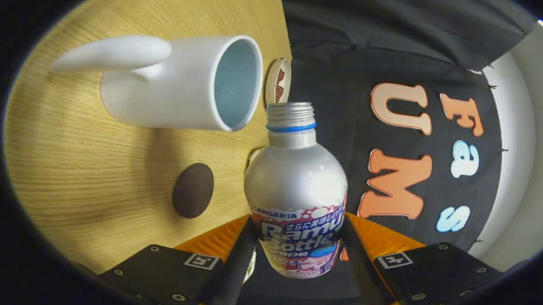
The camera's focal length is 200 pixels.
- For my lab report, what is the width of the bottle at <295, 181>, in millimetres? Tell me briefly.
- Close to 58 mm.
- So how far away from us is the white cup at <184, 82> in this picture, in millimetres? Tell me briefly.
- Around 86 mm.
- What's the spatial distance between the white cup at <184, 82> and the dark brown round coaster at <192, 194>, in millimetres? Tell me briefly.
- Roughly 206 mm in a straight line.
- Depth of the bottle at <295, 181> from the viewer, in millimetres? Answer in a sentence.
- The bottle at <295, 181> sits about 102 mm away.
